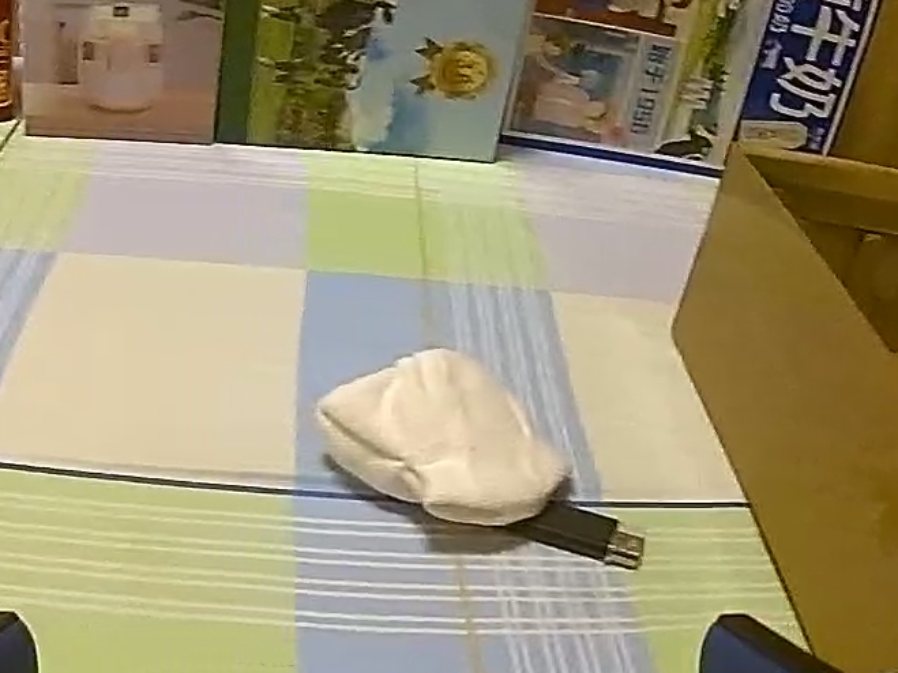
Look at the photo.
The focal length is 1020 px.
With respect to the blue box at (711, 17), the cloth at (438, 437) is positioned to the left in the frame.
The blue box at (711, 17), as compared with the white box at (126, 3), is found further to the right in the image.
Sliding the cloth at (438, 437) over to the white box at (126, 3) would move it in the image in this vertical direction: up.
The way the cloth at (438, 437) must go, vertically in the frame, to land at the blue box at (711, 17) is up.
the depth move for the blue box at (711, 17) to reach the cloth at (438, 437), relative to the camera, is closer
